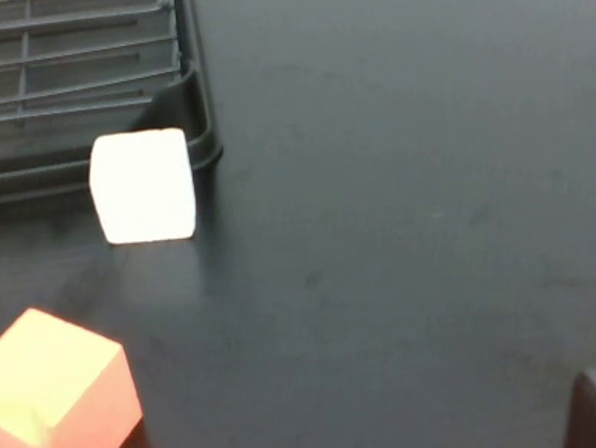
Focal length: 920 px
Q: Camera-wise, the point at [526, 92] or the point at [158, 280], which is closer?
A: The point at [158, 280] is closer to the camera.
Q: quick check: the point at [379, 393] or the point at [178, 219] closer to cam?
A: That would be the point at [379, 393].
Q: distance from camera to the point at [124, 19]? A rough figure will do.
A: Close to 461 mm.
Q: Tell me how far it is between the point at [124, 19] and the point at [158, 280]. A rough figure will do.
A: Straight line: 170 mm.
